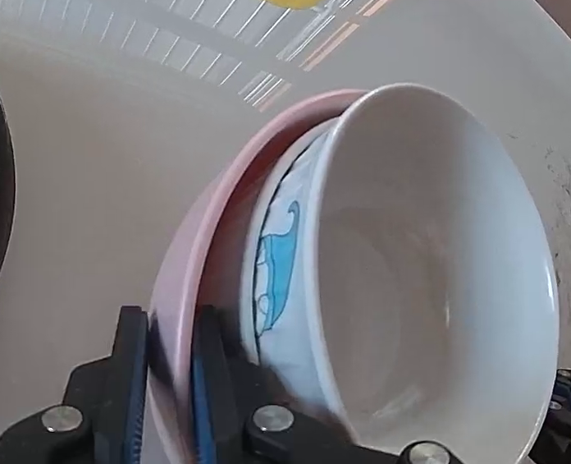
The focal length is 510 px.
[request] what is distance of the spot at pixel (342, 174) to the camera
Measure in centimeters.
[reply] 15.2 cm
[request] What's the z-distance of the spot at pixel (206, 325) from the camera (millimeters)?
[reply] 107 mm
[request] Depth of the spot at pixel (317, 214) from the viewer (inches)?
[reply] 4.0 in
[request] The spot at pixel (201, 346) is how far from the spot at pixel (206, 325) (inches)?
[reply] 0.3 in
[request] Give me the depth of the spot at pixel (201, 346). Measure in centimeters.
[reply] 10.1 cm
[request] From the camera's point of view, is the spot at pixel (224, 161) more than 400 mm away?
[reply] no
